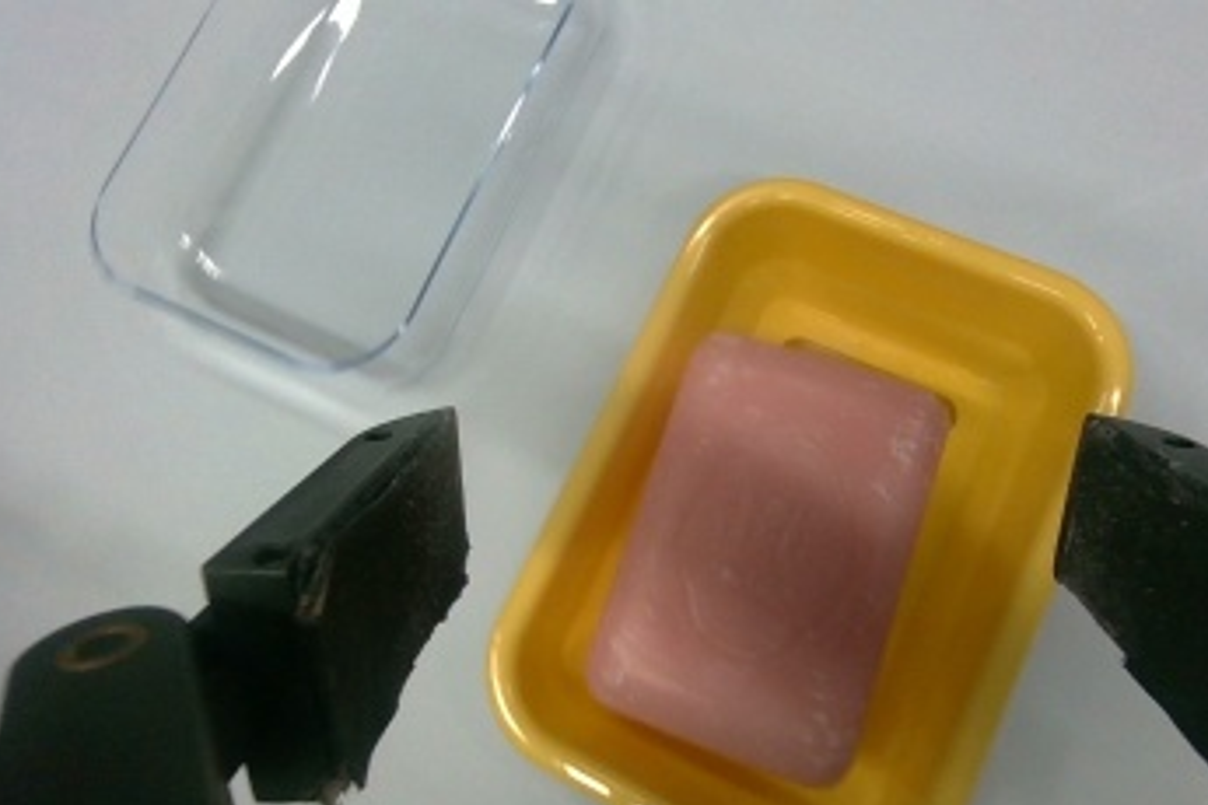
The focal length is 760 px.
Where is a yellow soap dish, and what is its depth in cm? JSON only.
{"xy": [807, 271], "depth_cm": 17.3}
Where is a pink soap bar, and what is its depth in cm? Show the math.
Location: (751, 607)
Endpoints: (707, 747), (837, 359)
Size in pixels = √((837 − 707)² + (747 − 359)²) = 409 px
Physical size ≈ 7.7 cm
Depth = focal length × physical size ÷ size in pixels = 760 × 7.7 ÷ 409 = 14.3 cm
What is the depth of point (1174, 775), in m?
0.160
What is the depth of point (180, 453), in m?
0.207
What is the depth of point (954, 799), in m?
0.134
